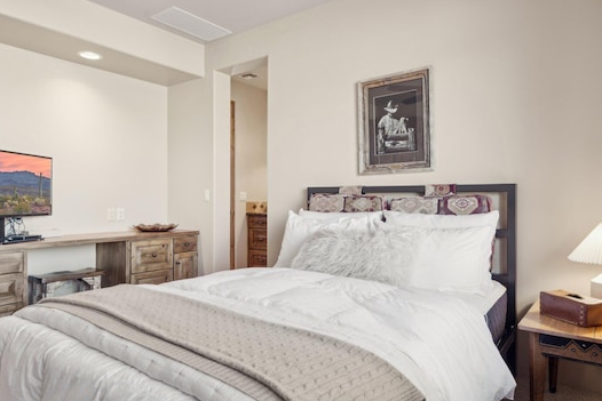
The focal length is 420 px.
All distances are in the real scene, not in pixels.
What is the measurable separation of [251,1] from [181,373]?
3077 millimetres

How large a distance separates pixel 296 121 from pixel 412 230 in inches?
65.2

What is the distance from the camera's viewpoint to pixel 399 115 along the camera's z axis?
3013 mm

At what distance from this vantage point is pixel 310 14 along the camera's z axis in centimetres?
352

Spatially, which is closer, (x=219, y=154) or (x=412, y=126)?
(x=412, y=126)

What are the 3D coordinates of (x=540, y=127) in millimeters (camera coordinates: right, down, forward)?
(1430, -437, 2436)

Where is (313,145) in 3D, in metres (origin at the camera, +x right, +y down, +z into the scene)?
(0.10, -0.46, 3.52)

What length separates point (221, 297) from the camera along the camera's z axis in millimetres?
1951

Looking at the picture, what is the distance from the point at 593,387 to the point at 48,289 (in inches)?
152

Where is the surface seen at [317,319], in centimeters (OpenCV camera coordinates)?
(6, 45, 158)

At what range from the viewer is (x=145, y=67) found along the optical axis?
13.4 ft

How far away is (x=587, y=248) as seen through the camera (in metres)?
2.03

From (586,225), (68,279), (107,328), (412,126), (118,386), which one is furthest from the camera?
(68,279)

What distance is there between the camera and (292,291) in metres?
1.97

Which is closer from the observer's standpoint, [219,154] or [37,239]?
[37,239]

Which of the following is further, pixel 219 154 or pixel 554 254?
pixel 219 154

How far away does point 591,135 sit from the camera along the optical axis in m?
2.29

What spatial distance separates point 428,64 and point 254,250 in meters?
3.20

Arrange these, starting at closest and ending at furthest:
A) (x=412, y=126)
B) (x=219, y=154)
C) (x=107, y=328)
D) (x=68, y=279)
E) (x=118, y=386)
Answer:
(x=118, y=386) < (x=107, y=328) < (x=412, y=126) < (x=68, y=279) < (x=219, y=154)

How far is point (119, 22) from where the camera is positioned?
144 inches

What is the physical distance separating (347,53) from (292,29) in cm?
65

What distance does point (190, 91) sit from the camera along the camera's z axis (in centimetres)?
447

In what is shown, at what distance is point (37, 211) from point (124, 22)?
1778mm
